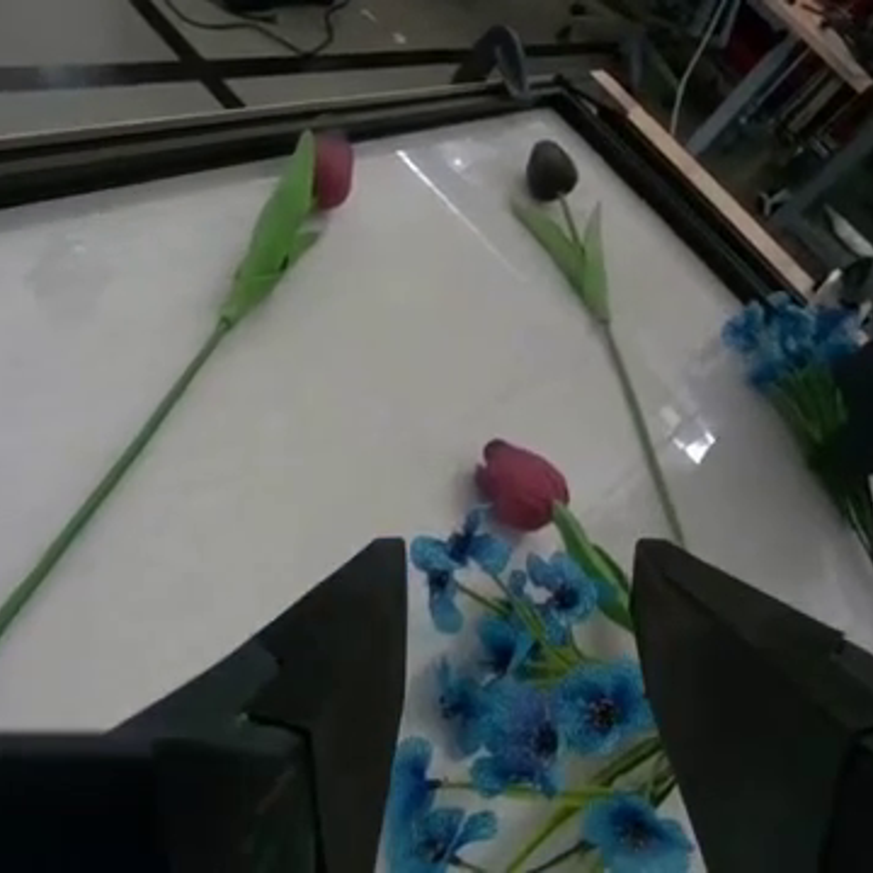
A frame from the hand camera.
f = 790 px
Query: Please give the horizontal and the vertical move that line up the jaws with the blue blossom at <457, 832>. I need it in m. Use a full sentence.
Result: To face the blue blossom at <457, 832> head-on, the hand should translate 0.009 m left and 0.146 m down.
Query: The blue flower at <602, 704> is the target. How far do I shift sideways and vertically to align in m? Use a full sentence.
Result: Centering the claw on the blue flower at <602, 704> means moving it 0.039 m right and 0.116 m down.
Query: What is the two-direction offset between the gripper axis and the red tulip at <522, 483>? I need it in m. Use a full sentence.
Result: The alignment correction needed for the red tulip at <522, 483> in the tool frame is 0.020 m right and 0.084 m down.
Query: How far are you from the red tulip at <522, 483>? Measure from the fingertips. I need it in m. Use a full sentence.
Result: Measured at the fingertips, my distance to the red tulip at <522, 483> is 0.249 m.
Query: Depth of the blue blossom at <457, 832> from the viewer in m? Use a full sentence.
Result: The distance from the camera to the blue blossom at <457, 832> is 0.249 m.
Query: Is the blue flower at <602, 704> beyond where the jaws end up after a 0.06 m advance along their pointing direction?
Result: yes
